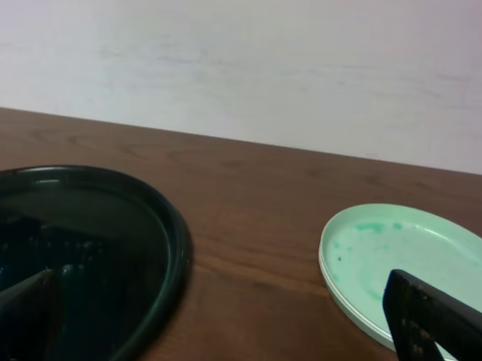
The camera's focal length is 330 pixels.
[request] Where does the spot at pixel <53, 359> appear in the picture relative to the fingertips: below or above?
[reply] below
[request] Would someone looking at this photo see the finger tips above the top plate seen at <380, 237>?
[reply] no
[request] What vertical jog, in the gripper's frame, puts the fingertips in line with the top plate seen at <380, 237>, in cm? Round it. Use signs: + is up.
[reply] -14
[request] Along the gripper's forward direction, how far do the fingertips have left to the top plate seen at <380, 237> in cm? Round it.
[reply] 23
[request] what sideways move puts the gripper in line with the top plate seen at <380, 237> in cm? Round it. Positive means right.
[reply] +18
